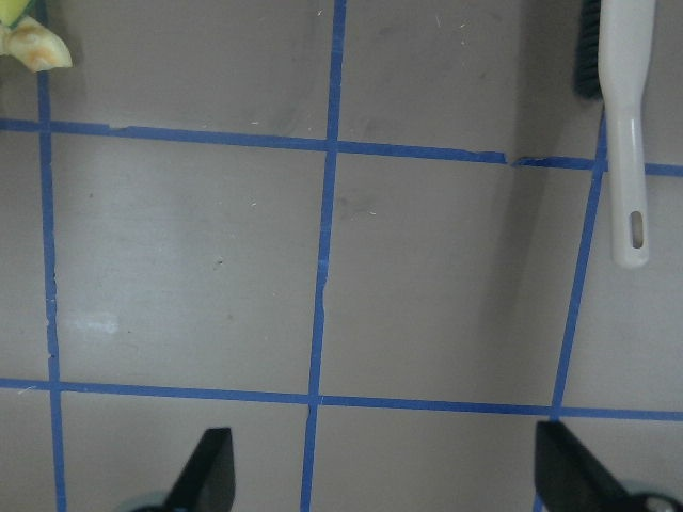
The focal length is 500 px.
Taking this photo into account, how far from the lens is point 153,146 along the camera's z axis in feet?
1.39

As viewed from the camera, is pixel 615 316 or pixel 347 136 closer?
pixel 347 136

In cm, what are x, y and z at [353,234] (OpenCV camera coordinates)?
(1.0, -2.1, 44.3)

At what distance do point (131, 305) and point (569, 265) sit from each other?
1.317 ft

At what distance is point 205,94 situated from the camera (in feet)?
1.36

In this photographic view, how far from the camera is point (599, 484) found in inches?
4.38

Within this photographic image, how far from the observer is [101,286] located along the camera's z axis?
0.45 m

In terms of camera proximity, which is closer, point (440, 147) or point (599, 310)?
point (440, 147)

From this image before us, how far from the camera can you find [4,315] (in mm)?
450

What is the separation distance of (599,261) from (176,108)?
0.40 metres

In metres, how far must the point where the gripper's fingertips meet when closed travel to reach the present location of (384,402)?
0.33

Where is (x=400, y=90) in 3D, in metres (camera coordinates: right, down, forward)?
(0.049, -0.142, 0.419)

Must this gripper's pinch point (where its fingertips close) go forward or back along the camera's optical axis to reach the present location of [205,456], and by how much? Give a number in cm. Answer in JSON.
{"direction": "back", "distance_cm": 3.4}

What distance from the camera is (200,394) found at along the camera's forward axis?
47.1cm

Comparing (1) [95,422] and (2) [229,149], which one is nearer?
(2) [229,149]

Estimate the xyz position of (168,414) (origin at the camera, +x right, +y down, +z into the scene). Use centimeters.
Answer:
(-16.7, 15.0, 47.4)

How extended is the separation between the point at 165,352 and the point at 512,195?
13.67 inches

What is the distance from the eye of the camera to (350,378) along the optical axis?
1.546ft

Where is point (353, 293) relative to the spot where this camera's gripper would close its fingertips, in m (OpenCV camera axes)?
(-0.002, -0.025, 0.294)

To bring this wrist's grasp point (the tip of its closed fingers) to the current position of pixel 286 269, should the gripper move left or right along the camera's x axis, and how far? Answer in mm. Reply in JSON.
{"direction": "left", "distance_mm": 63}

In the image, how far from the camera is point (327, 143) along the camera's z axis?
42.6 cm

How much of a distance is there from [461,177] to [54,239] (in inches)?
14.30

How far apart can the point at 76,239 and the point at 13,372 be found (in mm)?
146

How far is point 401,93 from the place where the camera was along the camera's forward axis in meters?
0.42

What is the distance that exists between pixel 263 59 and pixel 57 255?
251 millimetres
